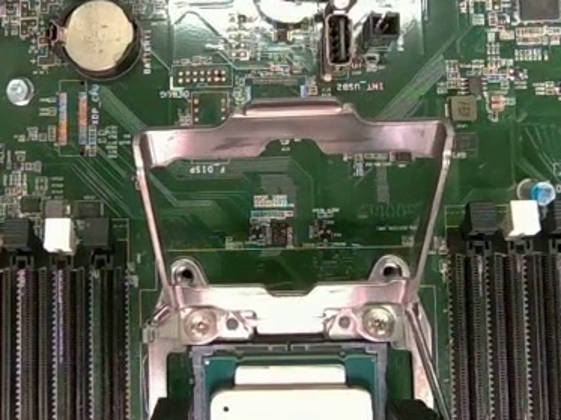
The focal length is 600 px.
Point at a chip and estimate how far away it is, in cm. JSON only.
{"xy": [540, 6], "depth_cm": 16.5}
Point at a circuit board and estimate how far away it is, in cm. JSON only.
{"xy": [497, 44], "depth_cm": 16.5}
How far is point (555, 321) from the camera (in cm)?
15.4
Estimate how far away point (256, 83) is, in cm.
16.7
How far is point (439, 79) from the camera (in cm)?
16.5
